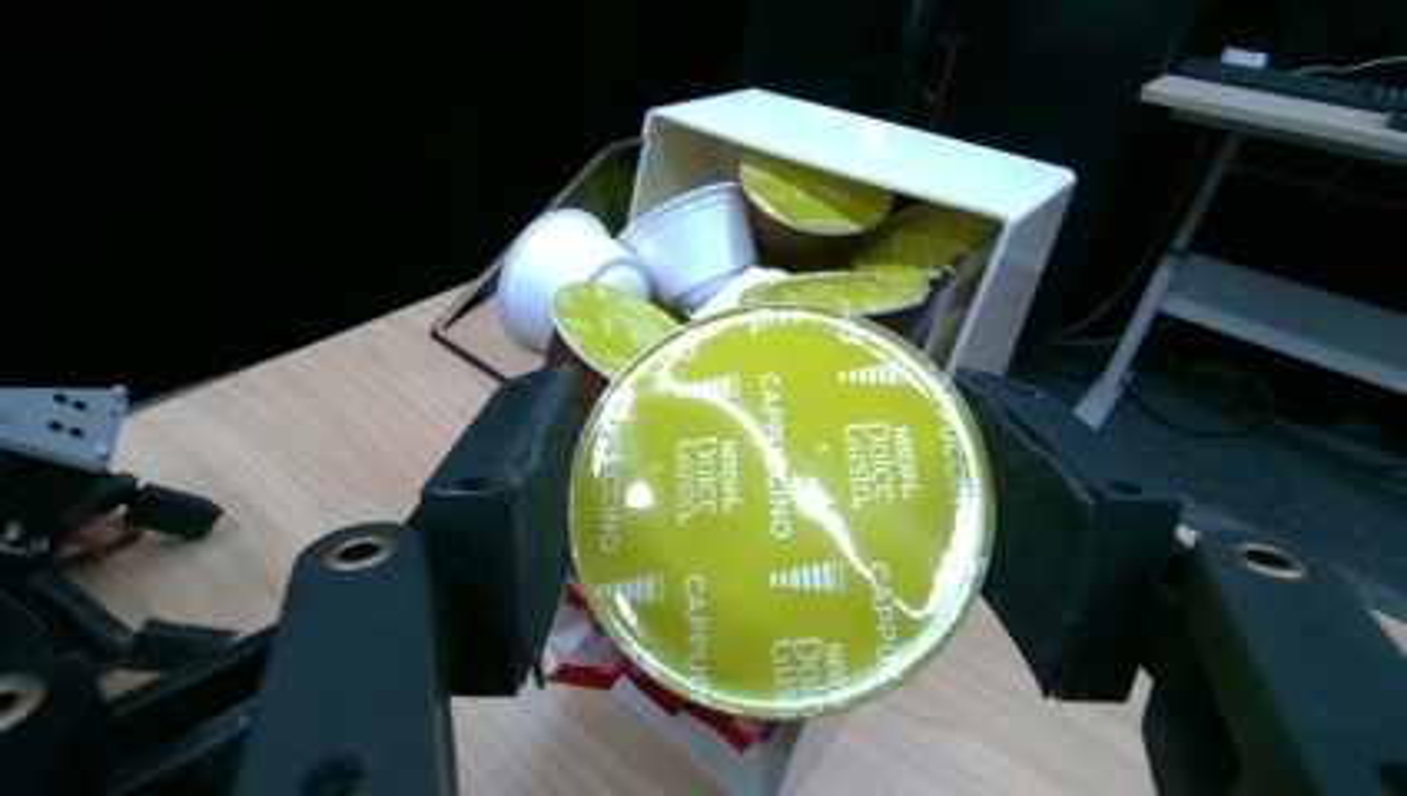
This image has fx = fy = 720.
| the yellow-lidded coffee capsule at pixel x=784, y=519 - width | 4.5 cm. |
